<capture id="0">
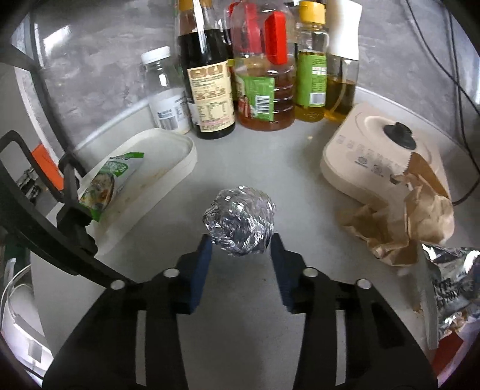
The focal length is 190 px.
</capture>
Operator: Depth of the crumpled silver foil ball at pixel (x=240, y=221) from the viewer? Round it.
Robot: 11 centimetres.
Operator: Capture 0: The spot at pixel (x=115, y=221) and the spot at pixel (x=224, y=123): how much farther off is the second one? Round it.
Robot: 9 centimetres.
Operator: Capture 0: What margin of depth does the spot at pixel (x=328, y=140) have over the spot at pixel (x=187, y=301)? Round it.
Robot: 16 centimetres.
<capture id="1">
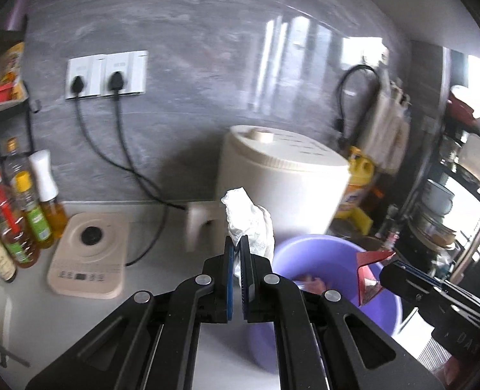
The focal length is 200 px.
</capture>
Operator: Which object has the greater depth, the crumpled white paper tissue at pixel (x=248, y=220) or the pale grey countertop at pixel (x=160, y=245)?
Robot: The pale grey countertop.
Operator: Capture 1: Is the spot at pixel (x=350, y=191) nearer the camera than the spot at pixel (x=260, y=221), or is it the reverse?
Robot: The spot at pixel (x=260, y=221).
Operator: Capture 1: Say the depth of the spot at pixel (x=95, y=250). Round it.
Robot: 31 centimetres.
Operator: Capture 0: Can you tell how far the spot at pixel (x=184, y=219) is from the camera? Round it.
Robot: 16 centimetres.
